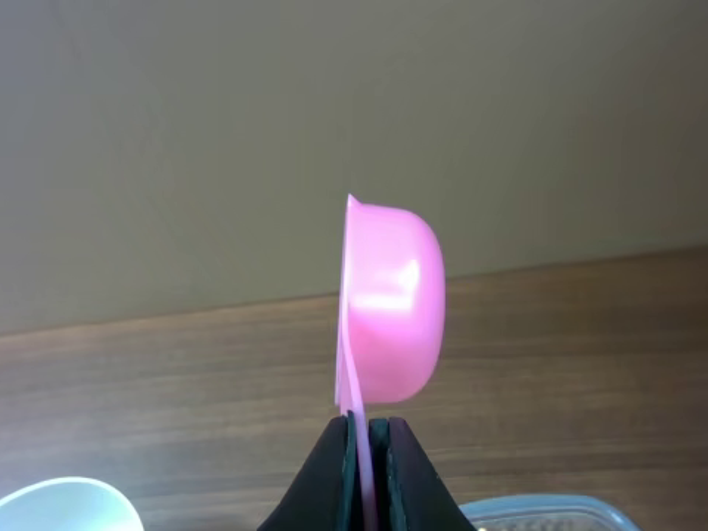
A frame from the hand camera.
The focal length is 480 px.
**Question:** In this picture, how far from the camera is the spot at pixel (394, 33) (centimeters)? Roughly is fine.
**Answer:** It's roughly 39 centimeters from the lens.

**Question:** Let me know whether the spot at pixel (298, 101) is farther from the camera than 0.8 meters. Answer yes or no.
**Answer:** No

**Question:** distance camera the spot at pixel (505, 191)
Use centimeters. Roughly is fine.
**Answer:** Roughly 51 centimeters.

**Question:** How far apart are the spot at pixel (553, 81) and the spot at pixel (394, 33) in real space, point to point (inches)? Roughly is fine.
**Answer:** approx 6 inches

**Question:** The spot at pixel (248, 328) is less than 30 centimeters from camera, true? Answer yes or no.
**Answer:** No

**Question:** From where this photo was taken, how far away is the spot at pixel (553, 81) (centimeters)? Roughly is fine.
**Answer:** Its depth is about 43 centimeters.

